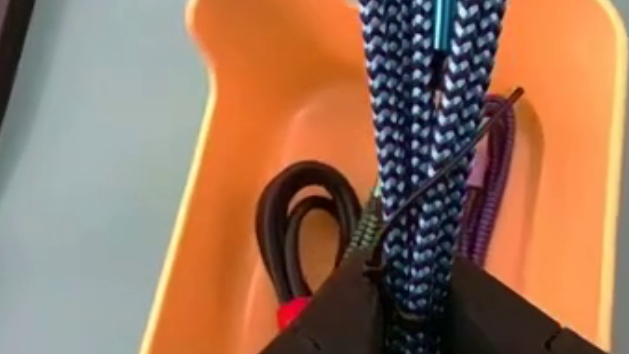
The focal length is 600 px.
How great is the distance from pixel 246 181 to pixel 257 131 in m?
0.02

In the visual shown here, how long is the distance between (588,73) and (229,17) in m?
0.12

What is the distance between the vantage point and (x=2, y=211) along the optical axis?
0.29m

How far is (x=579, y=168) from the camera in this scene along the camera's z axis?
193 mm

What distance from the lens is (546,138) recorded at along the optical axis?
0.23 meters

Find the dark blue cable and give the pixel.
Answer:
(464, 71)

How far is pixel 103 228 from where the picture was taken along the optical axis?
27.9 centimetres

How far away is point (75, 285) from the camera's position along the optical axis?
0.898 ft

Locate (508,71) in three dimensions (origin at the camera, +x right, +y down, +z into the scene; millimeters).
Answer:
(75, -41, 228)

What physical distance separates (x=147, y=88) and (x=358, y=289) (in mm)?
235

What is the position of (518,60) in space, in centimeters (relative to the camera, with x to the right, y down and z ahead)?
(7.7, -4.4, 22.1)

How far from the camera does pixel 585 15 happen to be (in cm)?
17.9

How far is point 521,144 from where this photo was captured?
0.23m

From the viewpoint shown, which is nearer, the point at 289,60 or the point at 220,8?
the point at 220,8

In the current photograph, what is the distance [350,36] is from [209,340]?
0.422ft

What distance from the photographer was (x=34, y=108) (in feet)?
1.02

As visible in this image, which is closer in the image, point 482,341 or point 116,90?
point 482,341

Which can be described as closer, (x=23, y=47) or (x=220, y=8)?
(x=220, y=8)

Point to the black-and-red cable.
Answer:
[291,230]
